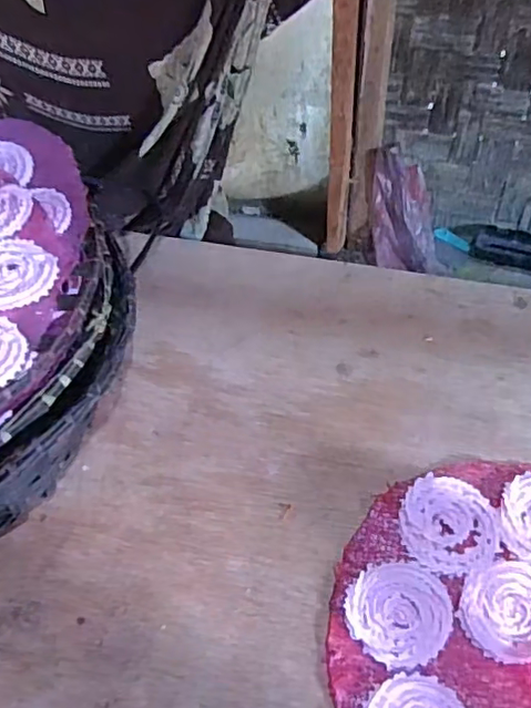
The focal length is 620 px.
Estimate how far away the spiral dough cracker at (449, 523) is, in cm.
51.7
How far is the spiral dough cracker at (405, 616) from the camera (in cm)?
47.8
